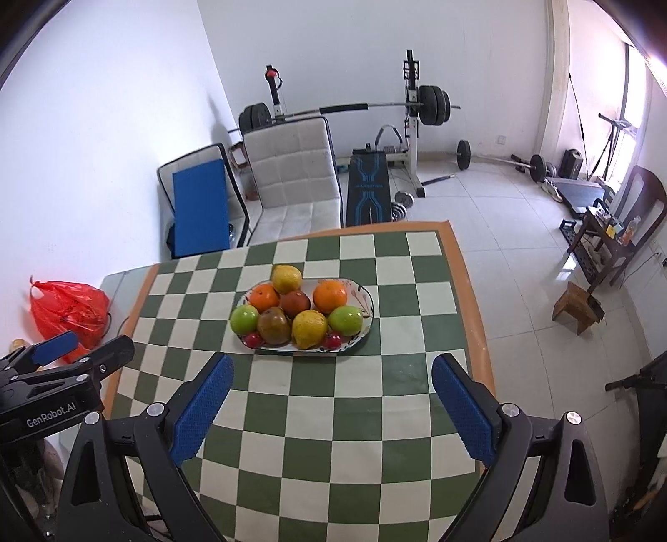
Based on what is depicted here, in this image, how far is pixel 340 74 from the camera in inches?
61.10

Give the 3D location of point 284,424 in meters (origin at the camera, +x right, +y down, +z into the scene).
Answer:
(-0.080, 0.239, 0.384)

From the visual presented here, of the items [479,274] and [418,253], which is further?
[479,274]

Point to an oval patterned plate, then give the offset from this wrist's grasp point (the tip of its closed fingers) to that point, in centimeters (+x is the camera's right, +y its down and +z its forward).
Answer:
(367,302), offset (6.6, 0.0, 34.6)

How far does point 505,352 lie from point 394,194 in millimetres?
1399

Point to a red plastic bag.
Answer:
[69,311]

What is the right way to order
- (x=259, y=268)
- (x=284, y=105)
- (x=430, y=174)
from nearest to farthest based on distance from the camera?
1. (x=259, y=268)
2. (x=284, y=105)
3. (x=430, y=174)

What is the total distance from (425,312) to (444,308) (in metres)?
0.042

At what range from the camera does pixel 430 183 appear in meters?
1.908

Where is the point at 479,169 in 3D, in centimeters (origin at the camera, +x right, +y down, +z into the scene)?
(143.4, -111.0, 201.7)

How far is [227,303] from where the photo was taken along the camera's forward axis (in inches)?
21.83

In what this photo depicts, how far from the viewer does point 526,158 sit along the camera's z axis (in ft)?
6.355

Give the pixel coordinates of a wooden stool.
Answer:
[577, 307]

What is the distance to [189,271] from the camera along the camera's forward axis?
641mm

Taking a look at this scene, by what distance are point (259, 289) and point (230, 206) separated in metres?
0.898

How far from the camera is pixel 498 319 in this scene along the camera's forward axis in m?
1.154

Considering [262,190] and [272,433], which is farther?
[262,190]

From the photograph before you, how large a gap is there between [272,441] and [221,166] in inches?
43.14

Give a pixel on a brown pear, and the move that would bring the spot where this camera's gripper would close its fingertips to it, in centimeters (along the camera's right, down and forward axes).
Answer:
[273,326], offset (-10.0, 3.7, 29.8)

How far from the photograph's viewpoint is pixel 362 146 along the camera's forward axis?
2.047 m

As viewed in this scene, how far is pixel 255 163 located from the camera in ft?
3.541
